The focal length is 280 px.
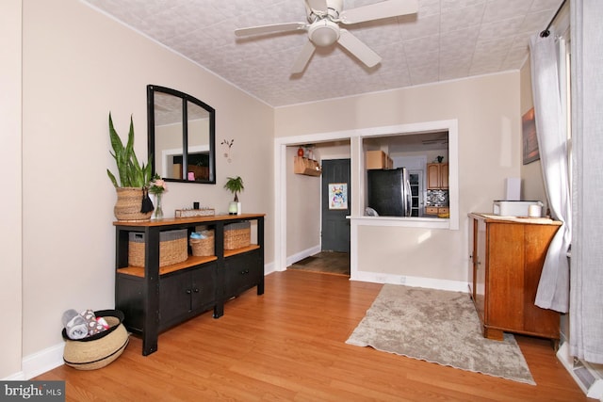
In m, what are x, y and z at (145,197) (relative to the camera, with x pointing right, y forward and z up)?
(-1.23, 2.18, 0.03)

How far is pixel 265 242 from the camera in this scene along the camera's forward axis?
4.18m

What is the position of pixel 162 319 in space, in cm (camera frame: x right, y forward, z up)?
(-105, 209, -90)

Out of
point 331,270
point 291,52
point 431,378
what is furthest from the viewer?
point 331,270

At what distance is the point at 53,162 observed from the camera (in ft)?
6.09

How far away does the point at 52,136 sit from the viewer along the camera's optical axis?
1.85 meters

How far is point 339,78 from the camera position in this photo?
10.9 feet

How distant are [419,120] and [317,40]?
2.14 metres

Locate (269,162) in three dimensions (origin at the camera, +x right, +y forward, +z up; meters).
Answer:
(-0.49, 4.27, 0.60)

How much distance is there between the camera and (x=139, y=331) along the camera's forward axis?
204cm

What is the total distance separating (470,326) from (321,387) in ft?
5.12

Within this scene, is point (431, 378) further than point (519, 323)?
No

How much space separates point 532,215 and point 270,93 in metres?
3.21

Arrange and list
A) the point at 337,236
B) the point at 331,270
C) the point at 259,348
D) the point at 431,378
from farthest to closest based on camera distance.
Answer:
1. the point at 337,236
2. the point at 331,270
3. the point at 259,348
4. the point at 431,378

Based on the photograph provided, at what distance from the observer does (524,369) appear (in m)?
1.80

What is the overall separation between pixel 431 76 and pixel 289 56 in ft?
5.71

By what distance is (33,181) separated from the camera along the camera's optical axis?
5.77ft

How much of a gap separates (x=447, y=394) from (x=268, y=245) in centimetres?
302

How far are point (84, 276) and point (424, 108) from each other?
12.8 ft

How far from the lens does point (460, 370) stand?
5.94ft

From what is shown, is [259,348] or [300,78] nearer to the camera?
[259,348]

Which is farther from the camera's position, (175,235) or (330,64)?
(330,64)

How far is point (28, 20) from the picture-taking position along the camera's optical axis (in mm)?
1744
